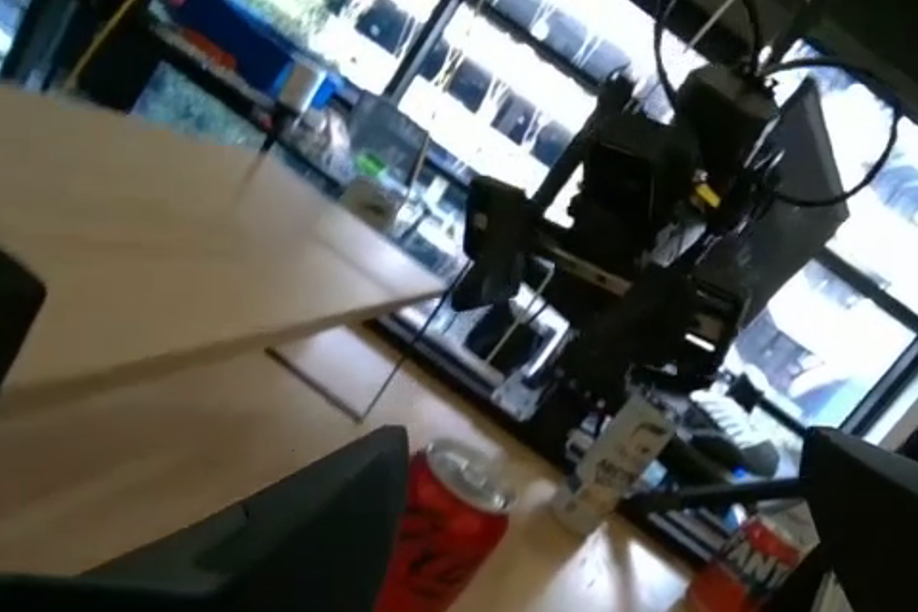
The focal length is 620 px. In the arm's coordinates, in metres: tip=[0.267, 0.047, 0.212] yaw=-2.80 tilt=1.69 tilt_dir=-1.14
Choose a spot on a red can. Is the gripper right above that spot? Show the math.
Red can: at (429, 544)
Going straight down, the gripper lands: below the image
Gap right in the image: about 0.013 m
Gap up in the image: about 0.158 m
Image right, in the arm's axes = (cos(yaw), sin(yaw)) = (cos(-2.80), sin(-2.80)) = (-0.942, -0.335)
Image up, in the arm's axes = (-sin(yaw), cos(yaw)) = (0.335, -0.942)
Move = gap right * image right + gap up * image up = 0.013 * (-0.942, -0.335) + 0.158 * (0.335, -0.942) = (0.041, -0.153) m
New position = tip + move = (0.267, 0.047) + (0.041, -0.153) = (0.308, -0.106) m
Distance to move = sqrt(0.041^2 + (-0.153)^2) = 0.158 m
Lined up (within 0.02 m)? 0.158 >= 0.02, so no
